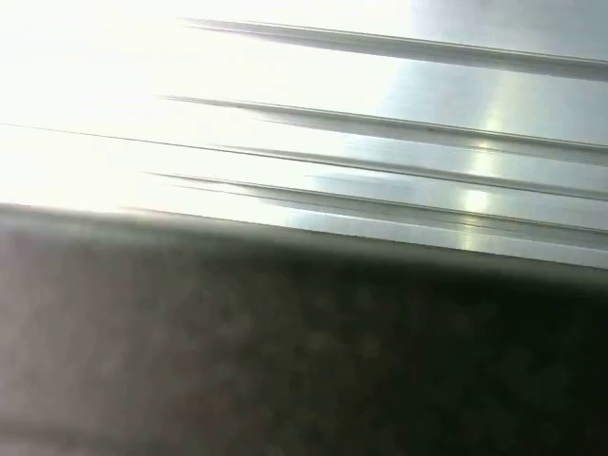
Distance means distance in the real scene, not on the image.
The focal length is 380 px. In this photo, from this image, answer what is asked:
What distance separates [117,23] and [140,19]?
12 millimetres

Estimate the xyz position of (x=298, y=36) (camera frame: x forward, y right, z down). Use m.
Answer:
(0.182, -0.002, -0.097)

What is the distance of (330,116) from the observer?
0.608ft

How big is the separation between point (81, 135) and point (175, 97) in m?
0.053

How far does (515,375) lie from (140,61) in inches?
9.21

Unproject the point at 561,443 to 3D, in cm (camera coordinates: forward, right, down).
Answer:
(16.6, 11.6, 9.3)

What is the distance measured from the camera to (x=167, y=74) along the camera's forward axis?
188 millimetres

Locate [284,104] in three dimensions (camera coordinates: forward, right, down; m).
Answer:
(0.186, -0.009, -0.065)

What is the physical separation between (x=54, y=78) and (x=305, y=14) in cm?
13.1

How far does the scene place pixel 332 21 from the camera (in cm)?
17.9

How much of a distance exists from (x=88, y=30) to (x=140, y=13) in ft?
0.092

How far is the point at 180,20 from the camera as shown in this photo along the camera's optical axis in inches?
7.29

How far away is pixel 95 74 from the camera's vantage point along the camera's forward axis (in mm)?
190

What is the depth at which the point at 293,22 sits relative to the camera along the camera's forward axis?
181 millimetres

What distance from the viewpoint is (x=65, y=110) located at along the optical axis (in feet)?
0.629

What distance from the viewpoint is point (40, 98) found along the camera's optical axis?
191mm

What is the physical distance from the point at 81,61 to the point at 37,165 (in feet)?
0.191

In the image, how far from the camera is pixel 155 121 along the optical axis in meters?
0.190
